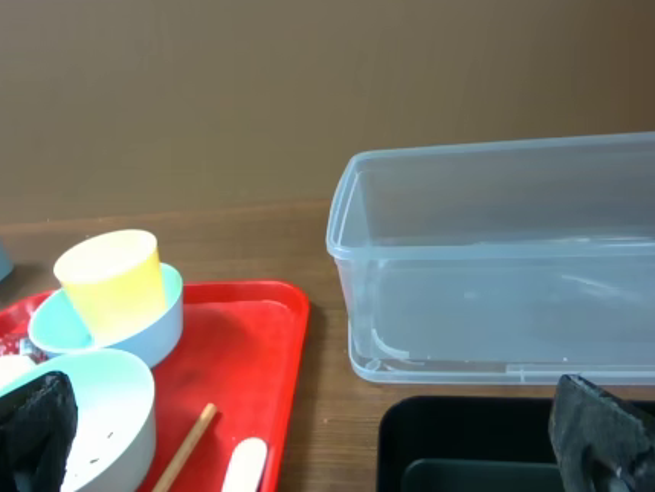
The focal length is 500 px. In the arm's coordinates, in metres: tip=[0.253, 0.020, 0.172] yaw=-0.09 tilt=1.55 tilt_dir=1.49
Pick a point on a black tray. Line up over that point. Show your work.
Black tray: at (471, 439)
Going straight down, the gripper lands: below the image
Offset right in the image ≈ 0.065 m
Offset up in the image ≈ 0.120 m
Image right, in the arm's axes = (cos(yaw), sin(yaw)) = (cos(-0.09), sin(-0.09)) = (0.996, -0.090)
Image up, in the arm's axes = (-sin(yaw), cos(yaw)) = (0.090, 0.996)
Move = offset right · image right + offset up · image up = 0.065 · (0.996, -0.090) + 0.120 · (0.090, 0.996) = (0.076, 0.114) m
New position = tip + move = (0.253, 0.020) + (0.076, 0.114) = (0.329, 0.134) m
Distance to move = √(0.076² + 0.114²) = 0.137 m
Lined up to begin with (within 0.02 m)? 0.137 ≥ 0.02, so no
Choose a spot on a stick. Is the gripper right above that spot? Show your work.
Stick: at (183, 446)
Going straight down, the gripper lands: below the image
Offset right in the image ≈ -0.104 m
Offset up in the image ≈ 0.140 m
Image right, in the arm's axes = (cos(yaw), sin(yaw)) = (cos(-0.09), sin(-0.09)) = (0.996, -0.090)
Image up, in the arm's axes = (-sin(yaw), cos(yaw)) = (0.090, 0.996)
Move = offset right · image right + offset up · image up = -0.104 · (0.996, -0.090) + 0.140 · (0.090, 0.996) = (-0.091, 0.149) m
New position = tip + move = (0.253, 0.020) + (-0.091, 0.149) = (0.162, 0.169) m
Distance to move = √((-0.091)² + 0.149²) = 0.175 m
Lined up (within 0.02 m)? 0.175 ≥ 0.02, so no
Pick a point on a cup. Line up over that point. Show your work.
Cup: at (112, 278)
Going straight down, the gripper lands: below the image
Offset right in the image ≈ -0.155 m
Offset up in the image ≈ 0.219 m
Image right, in the arm's axes = (cos(yaw), sin(yaw)) = (cos(-0.09), sin(-0.09)) = (0.996, -0.090)
Image up, in the arm's axes = (-sin(yaw), cos(yaw)) = (0.090, 0.996)
Move = offset right · image right + offset up · image up = -0.155 · (0.996, -0.090) + 0.219 · (0.090, 0.996) = (-0.135, 0.232) m
New position = tip + move = (0.253, 0.020) + (-0.135, 0.232) = (0.118, 0.252) m
Distance to move = √((-0.135)² + 0.232²) = 0.268 m
Lined up to begin with (within 0.02 m)? 0.268 ≥ 0.02, so no
